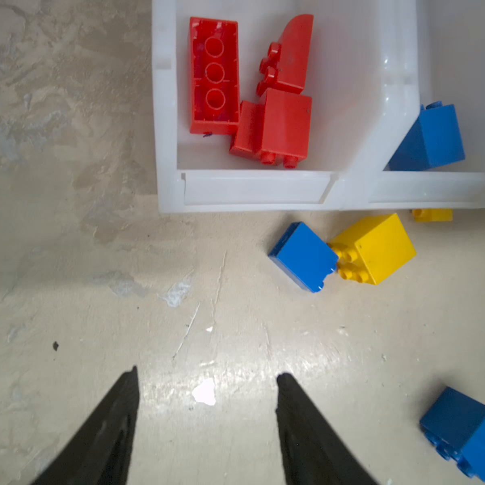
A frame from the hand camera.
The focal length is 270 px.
**Question:** If the dark blue lego near x=463, y=427 were slid right in the camera's view with the gripper held still, would the two get closer?
(A) no
(B) yes
**Answer:** A

**Question:** After mirroring the image left-to-right, would the yellow brick near x=374, y=248 sit to the right or left of the dark blue lego near x=463, y=427?
(A) right
(B) left
**Answer:** A

**Question:** The yellow brick near x=374, y=248 would fall on which page of a book spread, left or right, if the image is printed mirrored?
(A) right
(B) left
**Answer:** B

